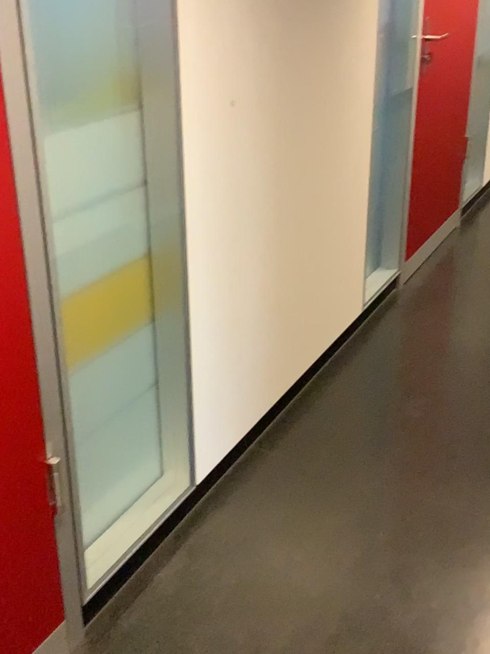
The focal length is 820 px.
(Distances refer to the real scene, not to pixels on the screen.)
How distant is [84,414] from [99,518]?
0.96 feet

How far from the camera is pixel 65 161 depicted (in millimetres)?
1617

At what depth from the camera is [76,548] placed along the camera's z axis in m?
1.73

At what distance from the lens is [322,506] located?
2.24m

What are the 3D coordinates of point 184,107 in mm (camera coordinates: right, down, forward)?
(-135, -485, 1774)

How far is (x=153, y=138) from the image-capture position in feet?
5.98

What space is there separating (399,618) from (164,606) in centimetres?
53

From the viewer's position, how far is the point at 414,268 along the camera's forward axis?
376cm

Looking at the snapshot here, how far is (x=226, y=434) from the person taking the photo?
232cm

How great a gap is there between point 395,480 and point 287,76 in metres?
1.16

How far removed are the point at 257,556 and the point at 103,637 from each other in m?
0.42

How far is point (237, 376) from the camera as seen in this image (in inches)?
90.8

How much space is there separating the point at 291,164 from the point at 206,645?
50.2 inches

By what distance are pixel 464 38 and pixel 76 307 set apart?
284 cm

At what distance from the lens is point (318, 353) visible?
9.27 feet

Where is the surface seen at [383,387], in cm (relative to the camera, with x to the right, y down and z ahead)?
(48, 21, 282)

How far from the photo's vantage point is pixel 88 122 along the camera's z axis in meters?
1.65

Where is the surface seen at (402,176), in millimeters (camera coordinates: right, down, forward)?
(646, -615, 3307)
